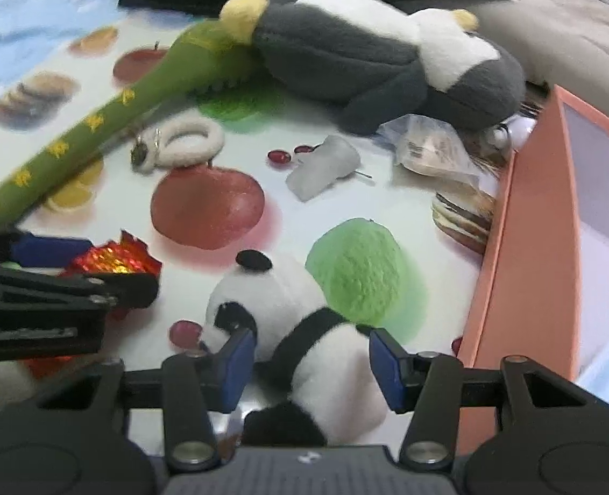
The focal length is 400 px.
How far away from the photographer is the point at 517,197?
0.937ft

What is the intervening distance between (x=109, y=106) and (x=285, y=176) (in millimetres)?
159

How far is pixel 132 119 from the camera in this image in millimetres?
296

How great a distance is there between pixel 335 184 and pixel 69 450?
292 millimetres

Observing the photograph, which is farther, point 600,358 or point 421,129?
point 421,129

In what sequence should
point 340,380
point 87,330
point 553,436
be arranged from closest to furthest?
point 553,436, point 87,330, point 340,380

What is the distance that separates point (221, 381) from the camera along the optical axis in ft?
0.302

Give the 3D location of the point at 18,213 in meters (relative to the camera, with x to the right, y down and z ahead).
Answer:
(-0.204, -0.023, 0.231)

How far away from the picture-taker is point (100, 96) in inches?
13.52

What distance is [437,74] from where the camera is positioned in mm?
338

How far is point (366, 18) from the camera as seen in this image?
317 mm

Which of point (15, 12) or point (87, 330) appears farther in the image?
point (15, 12)

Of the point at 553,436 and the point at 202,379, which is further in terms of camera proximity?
the point at 202,379

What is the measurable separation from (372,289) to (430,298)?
1.73 inches

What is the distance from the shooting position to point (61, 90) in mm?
339

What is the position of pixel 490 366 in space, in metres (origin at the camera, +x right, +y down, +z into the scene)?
(0.095, 0.061, 0.183)

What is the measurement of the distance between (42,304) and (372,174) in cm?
28.2

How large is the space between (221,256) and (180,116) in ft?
0.535

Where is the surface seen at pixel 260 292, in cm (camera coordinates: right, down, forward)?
(-1.7, 1.7, 15.3)

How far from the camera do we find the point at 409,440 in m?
0.060

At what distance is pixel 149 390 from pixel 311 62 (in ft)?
0.991

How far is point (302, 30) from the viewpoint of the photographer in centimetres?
30.3

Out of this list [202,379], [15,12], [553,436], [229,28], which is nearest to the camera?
[553,436]
